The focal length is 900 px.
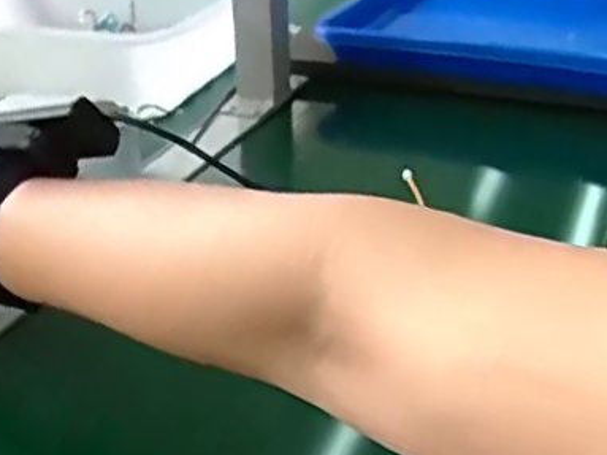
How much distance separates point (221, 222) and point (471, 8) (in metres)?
0.689

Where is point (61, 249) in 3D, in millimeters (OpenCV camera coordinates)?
(-101, 9, 373)

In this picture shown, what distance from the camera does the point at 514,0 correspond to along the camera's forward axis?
93.4cm

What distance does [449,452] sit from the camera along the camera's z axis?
281 millimetres

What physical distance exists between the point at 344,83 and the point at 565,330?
61.9cm

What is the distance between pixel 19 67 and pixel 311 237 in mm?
583

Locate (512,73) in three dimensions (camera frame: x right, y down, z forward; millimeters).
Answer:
(180, -132, 781)

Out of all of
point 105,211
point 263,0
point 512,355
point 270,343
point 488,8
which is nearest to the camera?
point 512,355

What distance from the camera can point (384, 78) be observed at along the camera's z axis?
2.732ft

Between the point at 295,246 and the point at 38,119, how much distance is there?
170 millimetres

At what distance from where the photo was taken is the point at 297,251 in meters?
0.308

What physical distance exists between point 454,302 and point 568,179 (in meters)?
0.535

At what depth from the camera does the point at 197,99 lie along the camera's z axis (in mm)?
856

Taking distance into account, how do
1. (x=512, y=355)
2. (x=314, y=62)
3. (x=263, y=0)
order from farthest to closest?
(x=314, y=62) → (x=263, y=0) → (x=512, y=355)

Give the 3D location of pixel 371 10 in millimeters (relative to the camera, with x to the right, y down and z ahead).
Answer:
(76, -244, 1015)

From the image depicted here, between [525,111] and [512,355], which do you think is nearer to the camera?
[512,355]

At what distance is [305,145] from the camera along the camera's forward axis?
0.901 meters

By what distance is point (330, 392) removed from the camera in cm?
32.5

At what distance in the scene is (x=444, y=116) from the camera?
2.726 feet

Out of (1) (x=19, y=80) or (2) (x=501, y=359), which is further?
(1) (x=19, y=80)

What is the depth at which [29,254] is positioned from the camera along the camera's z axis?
38.3 centimetres

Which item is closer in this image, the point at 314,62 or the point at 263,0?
the point at 263,0

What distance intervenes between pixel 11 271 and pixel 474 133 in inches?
21.39
